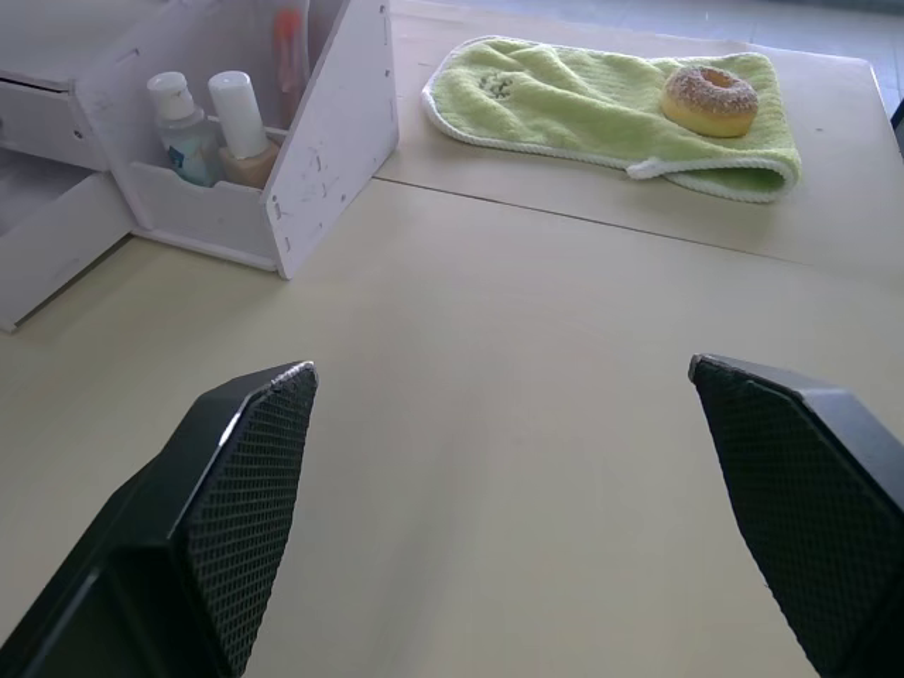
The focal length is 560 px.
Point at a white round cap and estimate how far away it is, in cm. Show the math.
Position in the image: (230, 88)
Edges: (221, 119), (257, 108)
Size in pixels = √((257 − 221)² + (119 − 108)²) = 38 px
Actual size ≈ 2.2 cm
Distance from the camera = focal length × actual size ÷ size in pixels = 560 × 2.2 ÷ 38 = 32.4 cm
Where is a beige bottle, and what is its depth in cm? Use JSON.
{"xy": [249, 154], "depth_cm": 34.2}
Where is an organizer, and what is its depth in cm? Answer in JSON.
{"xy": [76, 69], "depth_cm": 31.9}
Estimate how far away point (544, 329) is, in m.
0.344
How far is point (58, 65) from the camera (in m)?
0.323
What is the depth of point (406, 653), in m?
0.226
